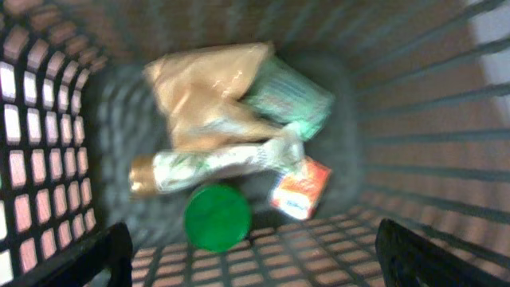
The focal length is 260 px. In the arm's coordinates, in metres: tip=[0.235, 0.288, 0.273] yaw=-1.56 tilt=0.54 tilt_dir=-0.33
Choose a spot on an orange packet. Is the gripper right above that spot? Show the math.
Orange packet: at (296, 192)
Going straight down, the gripper lands at: (220, 183)
Error right in the image: about 0.102 m
Error up in the image: about -0.017 m
Image right, in the arm's axes = (cos(yaw), sin(yaw)) = (cos(-1.56), sin(-1.56)) = (0.011, -1.000)
Image up, in the arm's axes = (-sin(yaw), cos(yaw)) = (1.000, 0.011)
Move = error right * image right + error up * image up = 0.102 * (0.011, -1.000) + (-0.017) * (1.000, 0.011) = (-0.016, -0.102) m
New position = tip + move = (0.235, 0.288) + (-0.016, -0.102) = (0.219, 0.186) m
Length of the move = sqrt((-0.016)^2 + (-0.102)^2) = 0.103 m
Lined up (within 0.02 m)? 0.103 >= 0.02, so no
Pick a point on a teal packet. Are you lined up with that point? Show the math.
Teal packet: at (285, 96)
Going straight down, the gripper lands at: (220, 183)
Error right in the image: about 0.082 m
Error up in the image: about 0.105 m
Image right, in the arm's axes = (cos(yaw), sin(yaw)) = (cos(-1.56), sin(-1.56)) = (0.011, -1.000)
Image up, in the arm's axes = (-sin(yaw), cos(yaw)) = (1.000, 0.011)
Move = error right * image right + error up * image up = 0.082 * (0.011, -1.000) + 0.105 * (1.000, 0.011) = (0.106, -0.081) m
New position = tip + move = (0.235, 0.288) + (0.106, -0.081) = (0.341, 0.207) m
Length of the move = sqrt(0.106^2 + (-0.081)^2) = 0.133 m
Lined up (within 0.02 m)? 0.133 >= 0.02, so no
